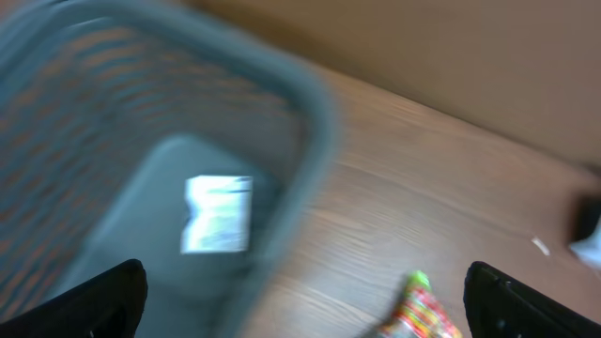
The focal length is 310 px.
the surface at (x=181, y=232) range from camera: 17.9 inches.
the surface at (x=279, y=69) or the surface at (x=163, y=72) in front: The surface at (x=279, y=69).
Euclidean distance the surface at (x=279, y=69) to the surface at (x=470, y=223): 16.8 inches.
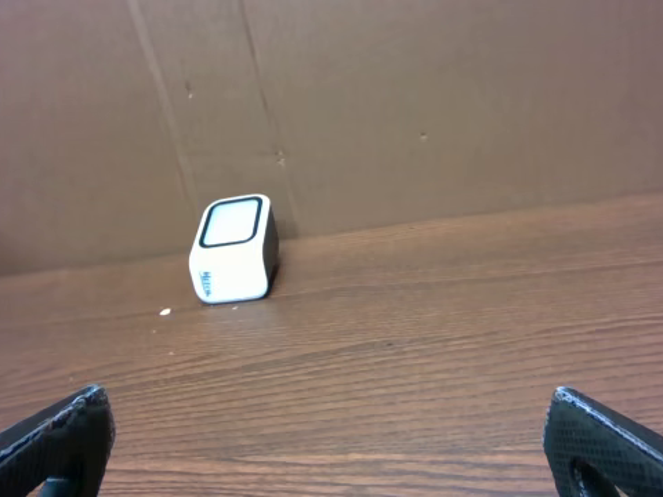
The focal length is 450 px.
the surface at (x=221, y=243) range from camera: 20.6 inches.
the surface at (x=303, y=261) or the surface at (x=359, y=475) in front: The surface at (x=359, y=475).
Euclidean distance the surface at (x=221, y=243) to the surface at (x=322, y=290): 5.1 inches.
